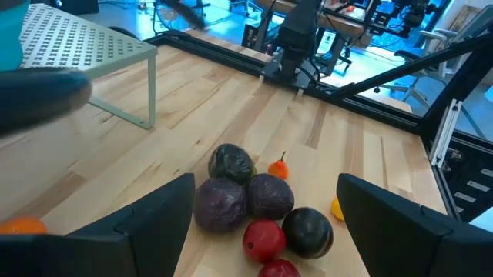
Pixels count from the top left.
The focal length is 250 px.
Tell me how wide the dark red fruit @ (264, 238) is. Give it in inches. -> 1.7
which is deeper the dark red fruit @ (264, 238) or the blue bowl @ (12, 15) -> dark red fruit
